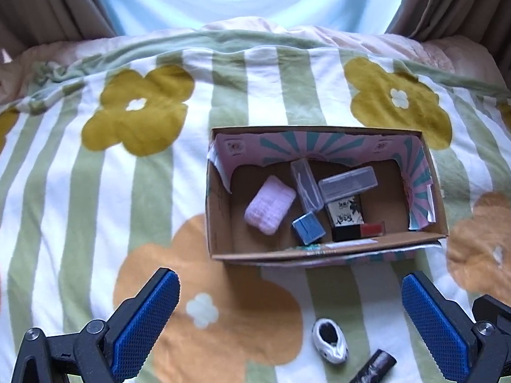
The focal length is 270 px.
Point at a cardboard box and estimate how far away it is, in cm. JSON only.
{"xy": [240, 165], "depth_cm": 42.3}
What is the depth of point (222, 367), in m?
0.302
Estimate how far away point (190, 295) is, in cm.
34.4
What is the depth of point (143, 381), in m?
0.263
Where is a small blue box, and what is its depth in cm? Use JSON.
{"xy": [309, 229], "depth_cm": 37.8}
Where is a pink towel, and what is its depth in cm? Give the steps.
Location: (273, 200)
Opposite edges: (256, 227), (283, 183)
Size in pixels = √((283 − 256)² + (227 − 183)²) = 52 px
True size ≈ 7.6 cm
Depth = focal length × true size ÷ size in pixels = 270 × 7.6 ÷ 52 = 39.5 cm
